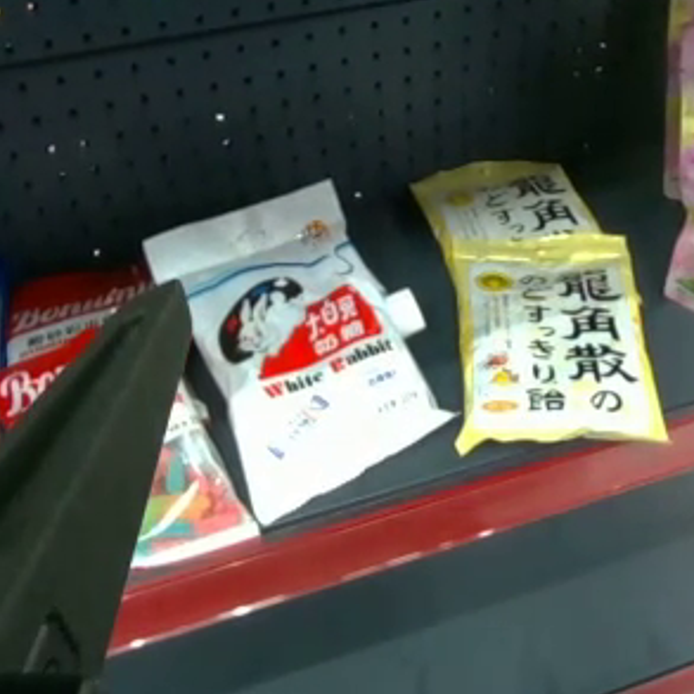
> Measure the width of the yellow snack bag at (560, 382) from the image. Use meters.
0.122 m
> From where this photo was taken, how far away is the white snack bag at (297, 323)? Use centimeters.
50.5 cm
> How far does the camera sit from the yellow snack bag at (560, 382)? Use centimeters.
49.7 cm
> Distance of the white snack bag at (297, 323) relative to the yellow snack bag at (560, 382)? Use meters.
0.174 m
